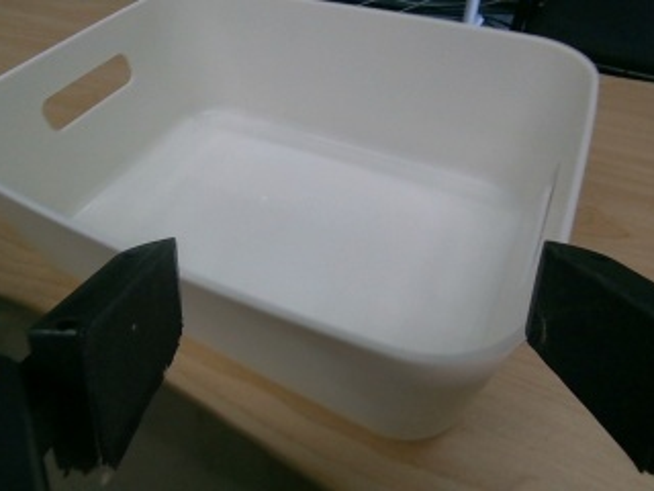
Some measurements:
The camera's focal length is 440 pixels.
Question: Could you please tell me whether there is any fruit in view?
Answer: No, there is no fruit in view.

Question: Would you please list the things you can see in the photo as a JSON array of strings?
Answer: ["white plastic bin", "light wooden table", "black gripper fingers"]

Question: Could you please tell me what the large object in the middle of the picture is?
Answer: It is an empty white plastic bin with rounded corners.

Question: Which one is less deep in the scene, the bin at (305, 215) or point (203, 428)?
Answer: Point (203, 428).

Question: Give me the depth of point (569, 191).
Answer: 16.2 cm.

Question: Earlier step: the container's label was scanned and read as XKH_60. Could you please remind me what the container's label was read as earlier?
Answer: It was XKH_60.

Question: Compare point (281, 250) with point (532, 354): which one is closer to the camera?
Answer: Point (532, 354).

